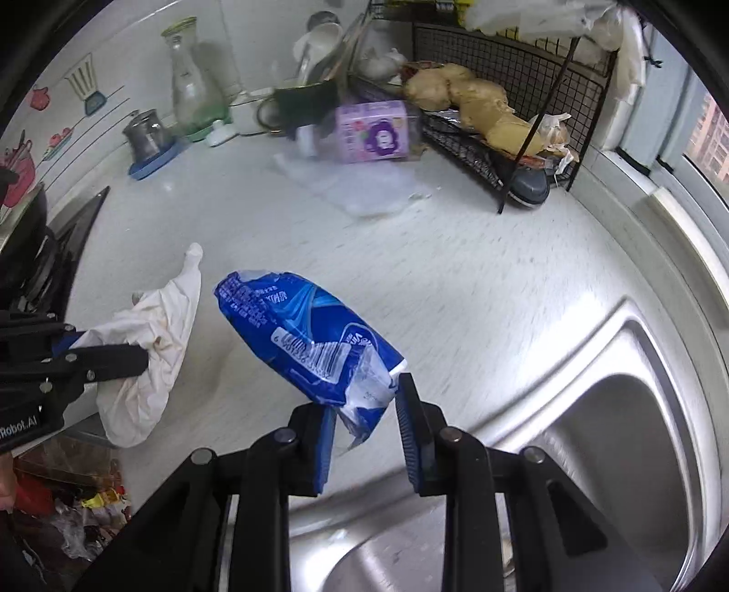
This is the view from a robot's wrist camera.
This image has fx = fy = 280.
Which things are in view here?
Robot grippers, a blue wrapper, a white cloth, a sink, a wire rack, a mug of utensils, a glass bottle and a purple-labelled package.
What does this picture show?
Black robotic grippers hold a crumpled blue wrapper and a white cloth over a kitchen counter beside a metal sink.
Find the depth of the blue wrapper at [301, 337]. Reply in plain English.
The blue wrapper at [301, 337] sits about 0.104 m away.
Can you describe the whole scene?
A light kitchen counter runs past a stainless steel sink, with a window on the right and a stove at the left edge. At the back are a glass bottle, a dark mug holding utensils, a purple-labelled package and a black wire rack with brown, potato-like items. In front, a black gripper holds a blue wrapper while another at the left holds a white cloth.
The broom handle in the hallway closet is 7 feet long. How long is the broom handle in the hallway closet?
7 feet
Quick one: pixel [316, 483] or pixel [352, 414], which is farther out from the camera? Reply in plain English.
Pixel [352, 414] is more distant.
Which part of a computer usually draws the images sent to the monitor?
The graphics card (GPU)
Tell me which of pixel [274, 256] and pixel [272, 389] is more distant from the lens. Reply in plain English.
It would be pixel [274, 256].
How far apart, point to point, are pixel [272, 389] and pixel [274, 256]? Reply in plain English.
Roughly 0.135 m in a straight line.
